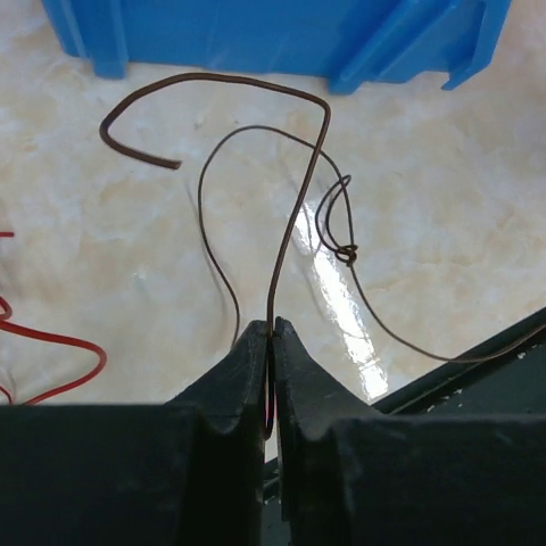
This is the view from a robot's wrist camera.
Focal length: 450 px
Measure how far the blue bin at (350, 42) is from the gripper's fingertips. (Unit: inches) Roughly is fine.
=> 7in
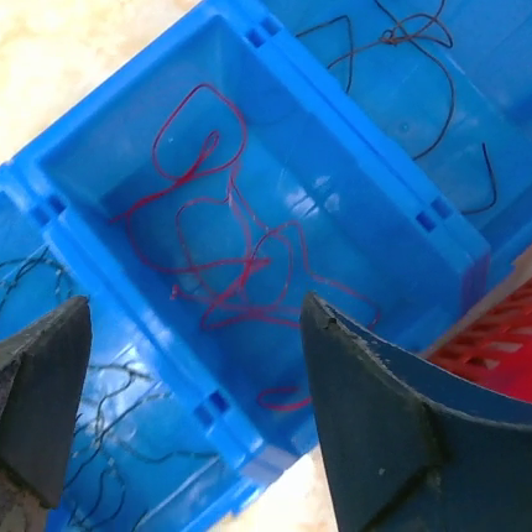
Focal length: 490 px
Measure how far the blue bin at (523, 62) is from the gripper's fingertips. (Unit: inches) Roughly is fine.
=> 12in
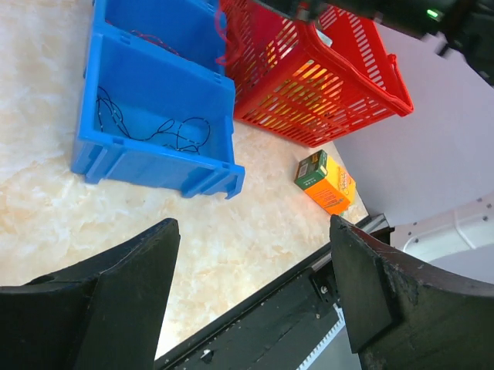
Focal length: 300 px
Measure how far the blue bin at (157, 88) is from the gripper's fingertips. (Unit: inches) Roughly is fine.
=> 14in
